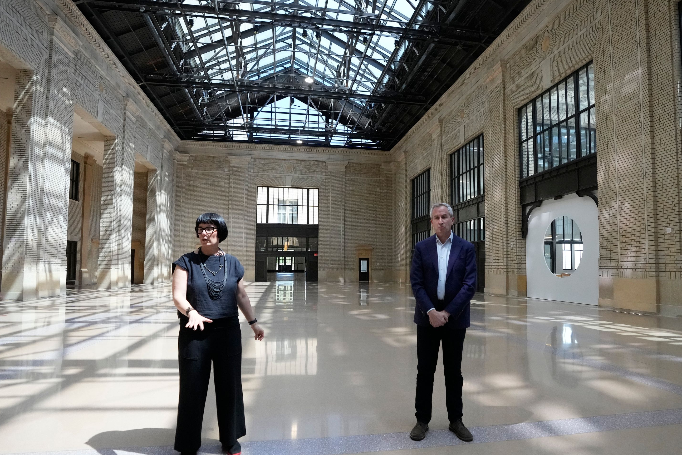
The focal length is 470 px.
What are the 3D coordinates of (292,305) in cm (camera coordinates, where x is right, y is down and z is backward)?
(-146, 238, -1431)

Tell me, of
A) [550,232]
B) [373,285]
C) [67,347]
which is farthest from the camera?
[373,285]

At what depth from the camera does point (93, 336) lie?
26.0 ft

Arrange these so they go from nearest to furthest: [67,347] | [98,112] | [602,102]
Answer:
[67,347], [602,102], [98,112]

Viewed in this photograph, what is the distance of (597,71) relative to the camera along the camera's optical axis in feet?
44.4

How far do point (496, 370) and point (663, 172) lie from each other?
8934 mm

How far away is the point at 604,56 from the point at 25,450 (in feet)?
50.3

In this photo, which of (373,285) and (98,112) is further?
(373,285)

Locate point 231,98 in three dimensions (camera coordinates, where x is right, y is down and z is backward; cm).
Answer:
(-697, -823, -3104)

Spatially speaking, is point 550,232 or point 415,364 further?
point 550,232

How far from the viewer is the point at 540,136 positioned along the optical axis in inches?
659

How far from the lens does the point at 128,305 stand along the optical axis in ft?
44.8

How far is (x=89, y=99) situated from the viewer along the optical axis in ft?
62.4

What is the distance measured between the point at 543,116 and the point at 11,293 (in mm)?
18151

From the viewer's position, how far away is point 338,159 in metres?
35.9

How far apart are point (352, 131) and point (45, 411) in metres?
31.1

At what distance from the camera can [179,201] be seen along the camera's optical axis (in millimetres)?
34206

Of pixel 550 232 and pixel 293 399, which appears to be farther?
pixel 550 232

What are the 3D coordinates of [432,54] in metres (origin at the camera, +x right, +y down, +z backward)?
(4.24, -7.89, -21.74)

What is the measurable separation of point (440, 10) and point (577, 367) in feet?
53.5

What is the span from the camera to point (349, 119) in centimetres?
3364

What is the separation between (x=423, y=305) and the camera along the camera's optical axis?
3247mm

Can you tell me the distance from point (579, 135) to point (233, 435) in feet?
48.5
